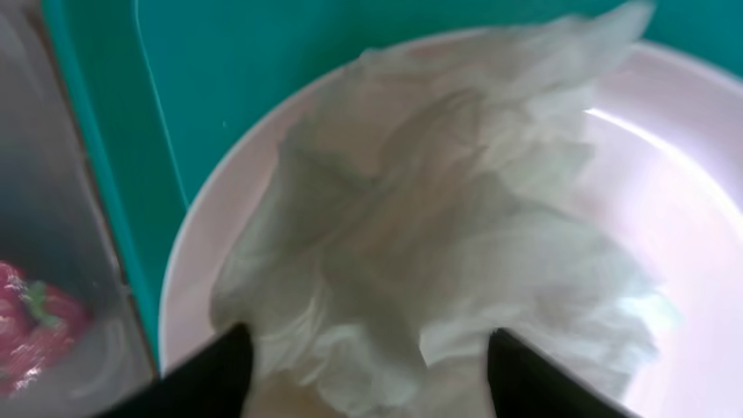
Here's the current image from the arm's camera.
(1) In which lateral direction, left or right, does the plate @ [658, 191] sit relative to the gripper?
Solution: right
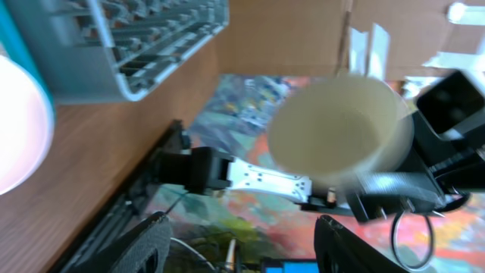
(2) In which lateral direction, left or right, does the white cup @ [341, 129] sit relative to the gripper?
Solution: right
